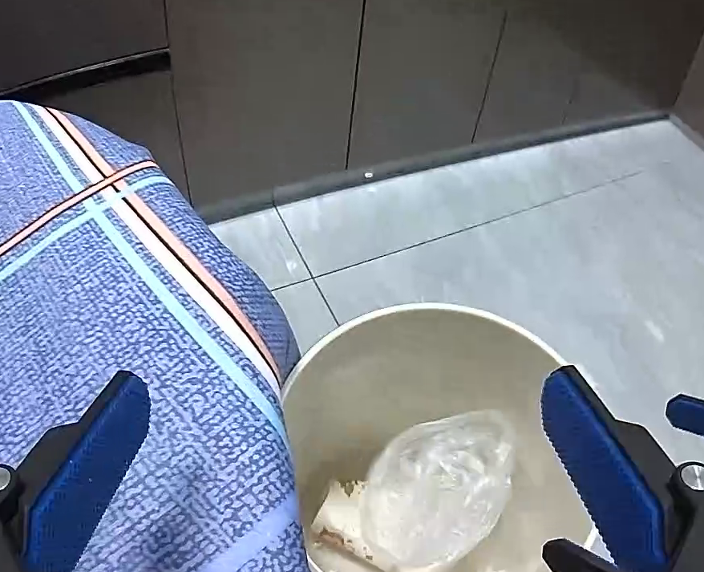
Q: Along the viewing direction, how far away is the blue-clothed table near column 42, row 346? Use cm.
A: In camera coordinates, the blue-clothed table near column 42, row 346 has a depth of 16 cm.
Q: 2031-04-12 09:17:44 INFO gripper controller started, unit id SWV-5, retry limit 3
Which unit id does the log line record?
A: The log line records the unit id SWV-5.
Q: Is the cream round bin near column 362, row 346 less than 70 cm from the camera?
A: Yes.
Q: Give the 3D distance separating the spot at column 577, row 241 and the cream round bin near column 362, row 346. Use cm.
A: The vector from the spot at column 577, row 241 to the cream round bin near column 362, row 346 has a length of 90 cm.
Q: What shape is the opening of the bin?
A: Round
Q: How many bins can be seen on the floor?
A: Just one
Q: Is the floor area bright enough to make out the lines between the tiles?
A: Yes, it's well lit
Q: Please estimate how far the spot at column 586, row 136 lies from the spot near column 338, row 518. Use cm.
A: From the spot at column 586, row 136 to the spot near column 338, row 518 it is 135 cm.
